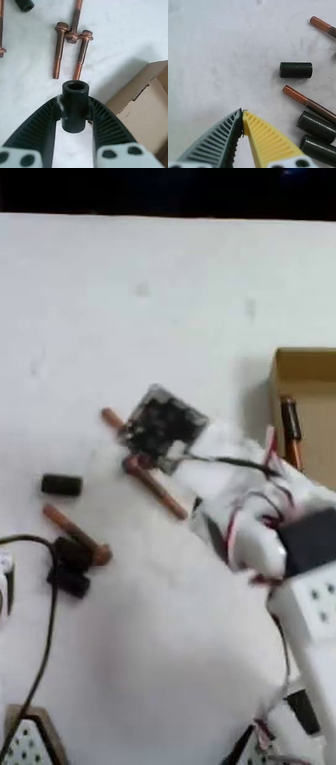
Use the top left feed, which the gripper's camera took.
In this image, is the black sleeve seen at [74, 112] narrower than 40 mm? Yes.
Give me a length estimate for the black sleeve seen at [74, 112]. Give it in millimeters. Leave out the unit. 41
